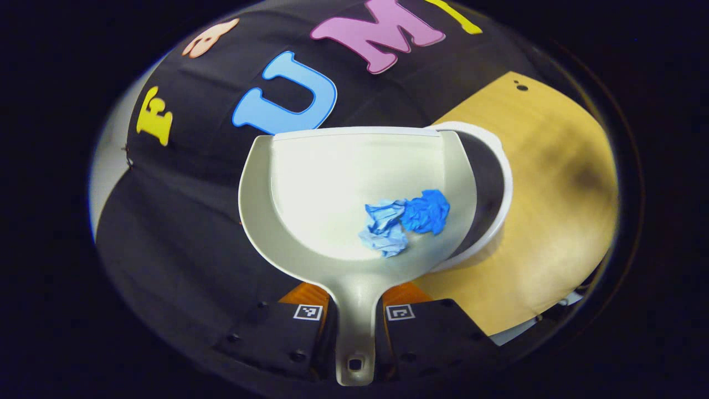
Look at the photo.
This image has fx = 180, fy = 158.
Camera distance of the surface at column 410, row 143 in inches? Seen from the camera, the surface at column 410, row 143 lies at a depth of 6.3 inches.
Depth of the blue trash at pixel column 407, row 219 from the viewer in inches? The camera depth at the blue trash at pixel column 407, row 219 is 6.0 inches.
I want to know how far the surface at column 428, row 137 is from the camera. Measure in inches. The range from the camera to the surface at column 428, row 137 is 6.3 inches.
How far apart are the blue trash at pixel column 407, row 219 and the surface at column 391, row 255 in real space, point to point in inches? The 3D distance between the blue trash at pixel column 407, row 219 and the surface at column 391, row 255 comes to 1.5 inches.
